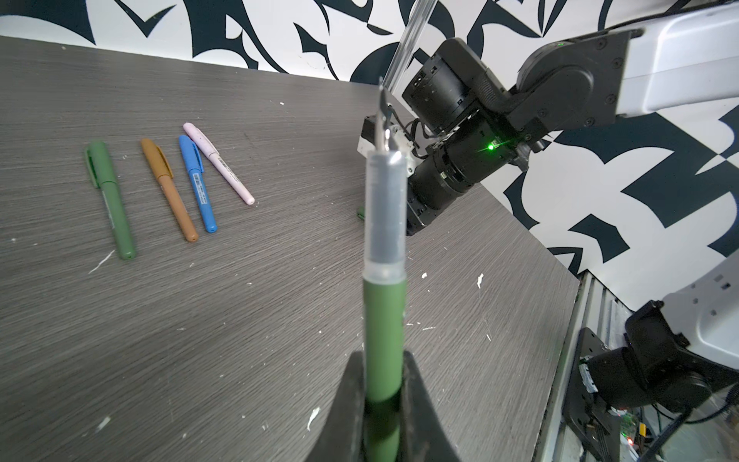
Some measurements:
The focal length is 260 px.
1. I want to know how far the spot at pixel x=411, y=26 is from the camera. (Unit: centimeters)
About 75.7 centimeters.
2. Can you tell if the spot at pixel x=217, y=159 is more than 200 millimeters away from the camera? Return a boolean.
True
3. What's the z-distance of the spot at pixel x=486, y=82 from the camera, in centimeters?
About 21.7 centimeters.
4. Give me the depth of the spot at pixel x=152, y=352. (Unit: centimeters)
About 19.6 centimeters.
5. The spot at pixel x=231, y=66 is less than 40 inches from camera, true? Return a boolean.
True
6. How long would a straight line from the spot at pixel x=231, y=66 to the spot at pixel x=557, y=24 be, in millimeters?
About 696 millimeters.
